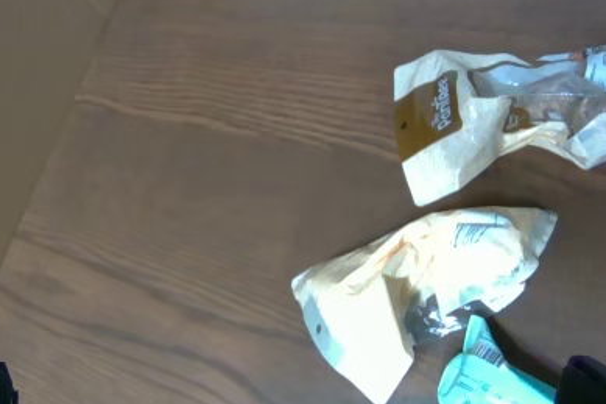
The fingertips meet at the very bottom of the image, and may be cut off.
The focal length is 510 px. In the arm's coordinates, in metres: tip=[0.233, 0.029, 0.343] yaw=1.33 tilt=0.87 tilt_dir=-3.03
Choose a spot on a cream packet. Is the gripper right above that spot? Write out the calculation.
Cream packet: pixel (583, 103)
Spot straight below the gripper: (415, 393)
Gap right in the image: about 0.145 m
Gap up in the image: about 0.205 m
Image right, in the arm's axes = (cos(yaw), sin(yaw)) = (cos(1.33), sin(1.33)) = (0.238, 0.971)
Image up, in the arm's axes = (-sin(yaw), cos(yaw)) = (-0.971, 0.238)
Move = gap right * image right + gap up * image up = 0.145 * (0.238, 0.971) + 0.205 * (-0.971, 0.238) = (-0.165, 0.190) m
Target = tip + move = (0.233, 0.029) + (-0.165, 0.190) = (0.068, 0.219) m
Length of the move = sqrt((-0.165)^2 + 0.190^2) = 0.252 m
Lined up (within 0.02 m)? 0.252 >= 0.02, so no
